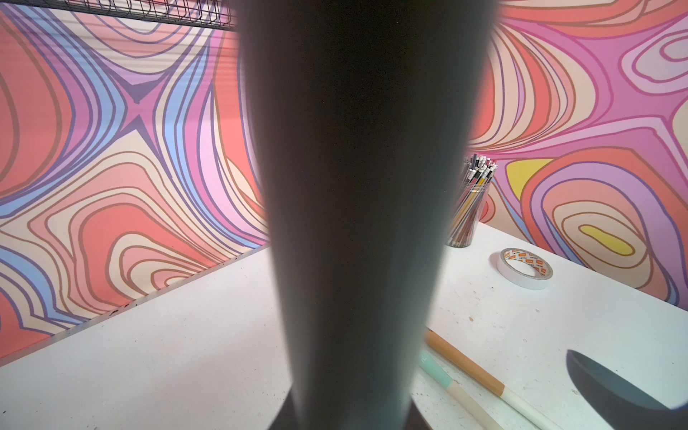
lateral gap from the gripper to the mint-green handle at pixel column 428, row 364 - Right by 11.5 cm
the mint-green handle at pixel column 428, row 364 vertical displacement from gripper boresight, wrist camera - Down by 23.8 cm
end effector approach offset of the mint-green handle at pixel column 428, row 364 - 14.4 cm
